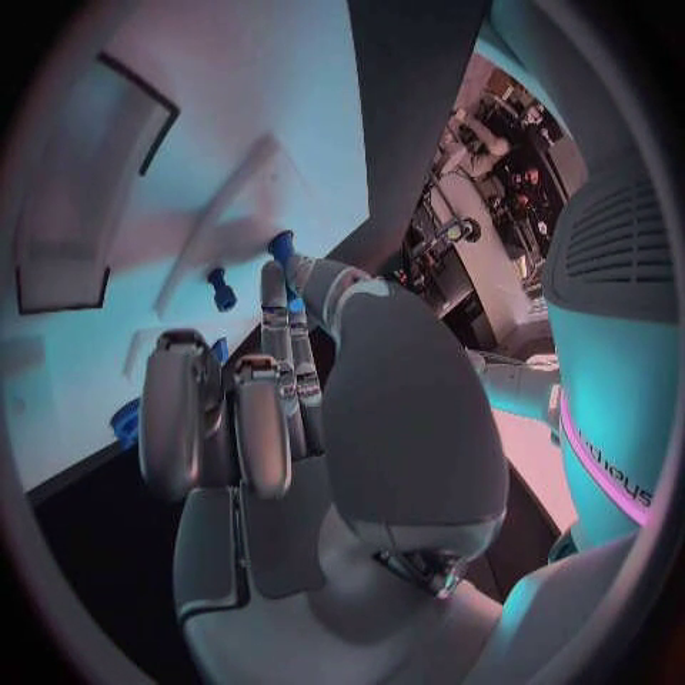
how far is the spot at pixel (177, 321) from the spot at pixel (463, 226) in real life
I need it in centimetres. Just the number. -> 156.7
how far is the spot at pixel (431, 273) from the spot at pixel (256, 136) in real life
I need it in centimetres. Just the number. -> 148.7
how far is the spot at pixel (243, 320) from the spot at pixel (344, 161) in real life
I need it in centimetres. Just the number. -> 16.4
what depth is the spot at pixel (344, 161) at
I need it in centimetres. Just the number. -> 11.2
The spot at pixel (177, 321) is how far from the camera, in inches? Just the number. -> 4.4
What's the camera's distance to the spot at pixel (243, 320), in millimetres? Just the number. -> 201
